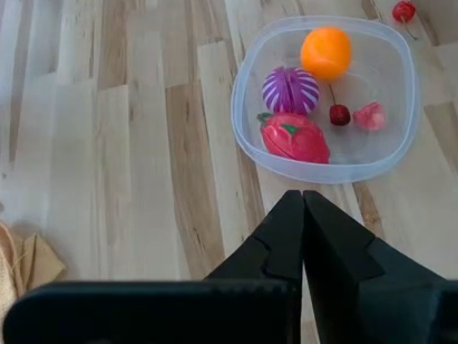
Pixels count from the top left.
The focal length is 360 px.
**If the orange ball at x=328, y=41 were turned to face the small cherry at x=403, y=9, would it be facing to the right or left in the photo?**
Right

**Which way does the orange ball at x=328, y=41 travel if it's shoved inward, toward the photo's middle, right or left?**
Left

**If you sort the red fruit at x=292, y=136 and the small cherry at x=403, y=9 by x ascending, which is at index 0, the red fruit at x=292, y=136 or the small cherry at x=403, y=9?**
The red fruit

